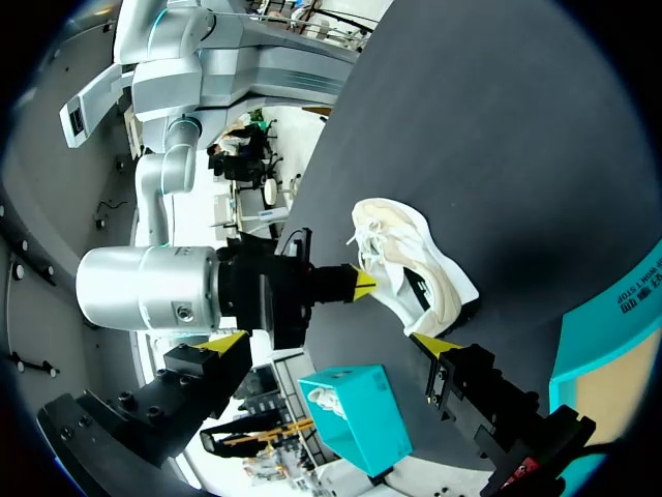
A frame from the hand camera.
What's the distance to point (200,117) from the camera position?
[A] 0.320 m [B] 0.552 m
B
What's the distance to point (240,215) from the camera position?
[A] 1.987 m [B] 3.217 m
B
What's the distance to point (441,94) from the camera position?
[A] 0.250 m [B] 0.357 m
A
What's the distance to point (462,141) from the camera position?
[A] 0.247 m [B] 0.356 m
A
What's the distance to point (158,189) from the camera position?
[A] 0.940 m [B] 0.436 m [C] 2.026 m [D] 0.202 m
B
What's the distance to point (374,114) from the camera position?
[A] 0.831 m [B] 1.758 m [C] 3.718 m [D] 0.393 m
D
